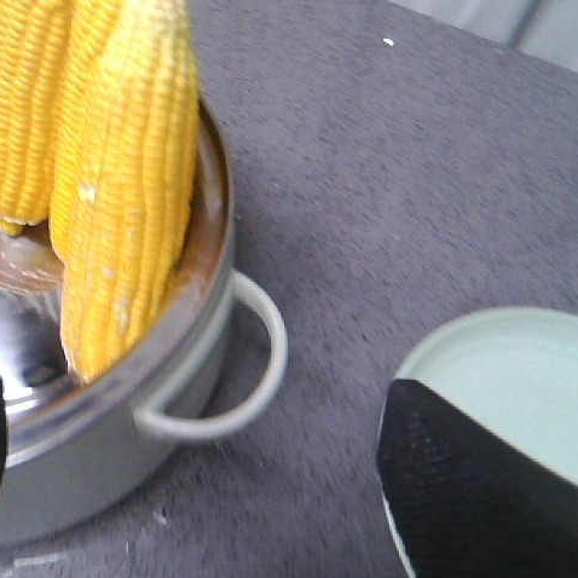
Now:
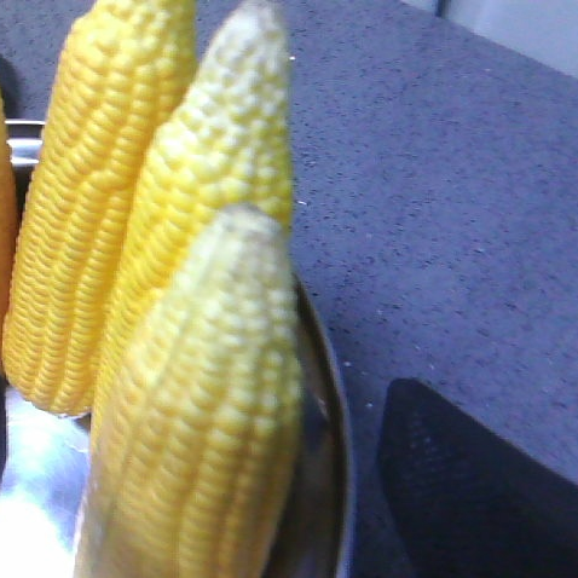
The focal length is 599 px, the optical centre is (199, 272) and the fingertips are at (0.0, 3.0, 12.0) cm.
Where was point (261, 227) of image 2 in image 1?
out of view
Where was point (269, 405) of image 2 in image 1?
[182, 70]
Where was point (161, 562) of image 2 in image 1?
[134, 187]
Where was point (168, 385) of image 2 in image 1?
[128, 64]
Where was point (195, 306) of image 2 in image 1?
[138, 12]
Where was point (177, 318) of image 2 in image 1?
[128, 25]
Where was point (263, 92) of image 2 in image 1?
out of view
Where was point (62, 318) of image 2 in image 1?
[23, 124]
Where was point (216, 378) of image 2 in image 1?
[154, 51]
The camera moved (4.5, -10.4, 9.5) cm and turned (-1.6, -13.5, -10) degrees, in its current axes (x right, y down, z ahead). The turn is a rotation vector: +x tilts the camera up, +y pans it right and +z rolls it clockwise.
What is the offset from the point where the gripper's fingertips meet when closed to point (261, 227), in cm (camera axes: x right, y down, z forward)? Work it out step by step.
Same point in image 1: out of view, so can't triangulate
Depth ≈ 11.4 cm
Right of the camera = (x - centre x) · depth / focal length = (261 - 199) · 11.4 / 599 = 1.2 cm
Down from the camera = (y - centre y) · depth / focal length = (227 - 272) · 11.4 / 599 = -0.9 cm
Offset = (right, down, depth) - fingertips = (1.2, -0.9, 11.4) - (0.0, 3.0, 12.0) = (1.2, -3.9, -0.6) cm
Between the fingers? no
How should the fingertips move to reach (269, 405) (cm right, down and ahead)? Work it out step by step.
Same point in image 1: (182, 70)
Lens distortion: small
With the camera's turn undone = (182, 70) rotated by (1.6, 13.5, 10) degrees = (364, 58)
Parallax in y = 58 - 405 = -347 px
Pixels from centre = 58 - 272 = -214 px
Depth = (focal length · move down - pixels from centre · move ahead) / parallax = (599 · (-10.4) - (-214) · 9.5) / (-347) = (-6229.6 - (-2033)) / (-347) = -4196.6 / (-347) = 12.1 cm
Right of the camera = (x - centre x) · depth / focal length = (269 - 199) · 12.1 / 599 = 1.4 cm
Down from the camera = (y - centre y) · depth / focal length = (405 - 272) · 12.1 / 599 = 2.7 cm
Offset = (right, down, depth) - fingertips = (1.4, 2.7, 12.1) - (0.0, 3.0, 12.0) = (1.4, -0.3, 0.1) cm
Between the fingers? yes
